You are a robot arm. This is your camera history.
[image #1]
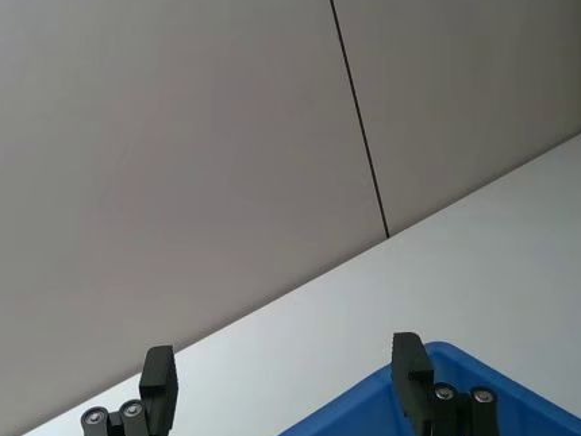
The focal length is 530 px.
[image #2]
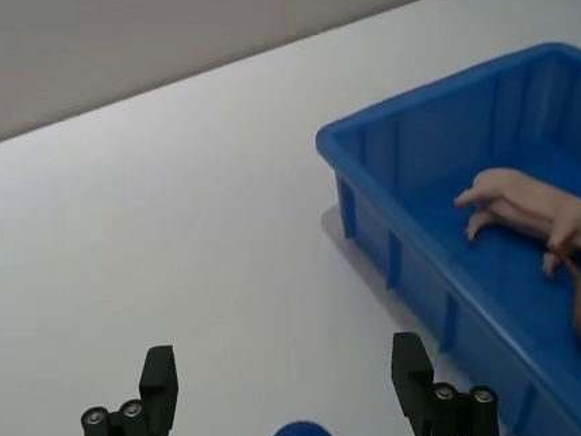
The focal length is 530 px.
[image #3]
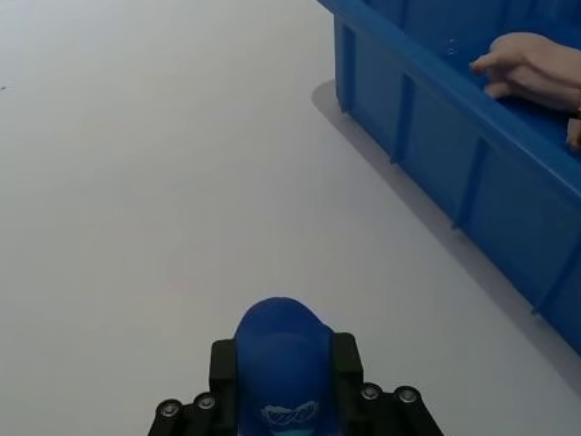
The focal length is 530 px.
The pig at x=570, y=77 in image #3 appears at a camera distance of 25.1 cm.
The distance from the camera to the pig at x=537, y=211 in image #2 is 29.2 cm.
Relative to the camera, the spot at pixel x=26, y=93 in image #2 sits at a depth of 43.7 cm.
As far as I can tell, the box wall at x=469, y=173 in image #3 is 20.3 cm from the camera.
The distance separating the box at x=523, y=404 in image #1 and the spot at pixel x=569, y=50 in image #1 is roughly 61.2 cm.
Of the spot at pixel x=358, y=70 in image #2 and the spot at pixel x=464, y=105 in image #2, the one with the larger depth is the spot at pixel x=358, y=70 in image #2.
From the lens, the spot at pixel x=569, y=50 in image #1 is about 74.6 cm away.
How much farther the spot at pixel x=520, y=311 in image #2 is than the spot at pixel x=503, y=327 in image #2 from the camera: 8.2 cm.
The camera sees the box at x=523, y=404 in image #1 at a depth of 30.5 cm.
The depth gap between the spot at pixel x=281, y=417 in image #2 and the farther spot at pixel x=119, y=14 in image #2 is 17.4 cm.
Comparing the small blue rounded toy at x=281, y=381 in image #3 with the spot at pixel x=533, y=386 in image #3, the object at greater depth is the spot at pixel x=533, y=386 in image #3.
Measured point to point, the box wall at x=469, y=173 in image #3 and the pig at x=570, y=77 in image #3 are 9.3 cm apart.
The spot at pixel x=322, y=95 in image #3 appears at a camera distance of 29.4 cm.
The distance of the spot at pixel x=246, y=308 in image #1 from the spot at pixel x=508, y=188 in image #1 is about 38.1 cm.
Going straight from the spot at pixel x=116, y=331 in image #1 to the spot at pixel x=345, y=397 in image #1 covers 26.5 cm.
